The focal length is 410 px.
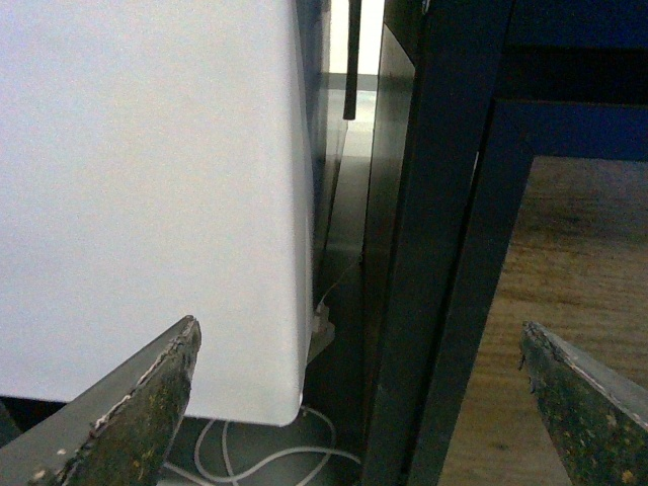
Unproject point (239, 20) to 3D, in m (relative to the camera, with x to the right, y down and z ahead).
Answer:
(-0.041, -0.111, 0.196)

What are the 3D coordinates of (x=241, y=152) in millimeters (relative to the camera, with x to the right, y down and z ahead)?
(-48, -56, 234)

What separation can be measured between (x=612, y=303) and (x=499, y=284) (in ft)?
0.273

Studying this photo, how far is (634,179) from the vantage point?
242 mm

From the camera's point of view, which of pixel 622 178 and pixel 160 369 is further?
pixel 622 178

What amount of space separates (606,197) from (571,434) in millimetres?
221

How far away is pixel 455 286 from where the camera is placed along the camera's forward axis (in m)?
0.277

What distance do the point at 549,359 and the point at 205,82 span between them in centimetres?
20.3

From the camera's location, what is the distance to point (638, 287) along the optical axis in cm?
28.0

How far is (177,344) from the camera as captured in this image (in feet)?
0.285

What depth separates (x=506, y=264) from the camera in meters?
0.282

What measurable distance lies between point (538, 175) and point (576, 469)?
20.3 cm

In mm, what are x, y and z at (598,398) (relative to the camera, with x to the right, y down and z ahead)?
(51, 28, 74)

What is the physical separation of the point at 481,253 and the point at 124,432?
23.8 cm

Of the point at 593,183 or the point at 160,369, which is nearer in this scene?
the point at 160,369

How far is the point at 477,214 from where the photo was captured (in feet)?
0.807

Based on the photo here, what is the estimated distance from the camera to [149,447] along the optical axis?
78mm

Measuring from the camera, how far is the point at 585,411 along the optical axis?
3.08 inches

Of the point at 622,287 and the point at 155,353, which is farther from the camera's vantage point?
the point at 622,287

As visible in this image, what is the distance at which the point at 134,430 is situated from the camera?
0.238ft

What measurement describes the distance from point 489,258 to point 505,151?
74 millimetres
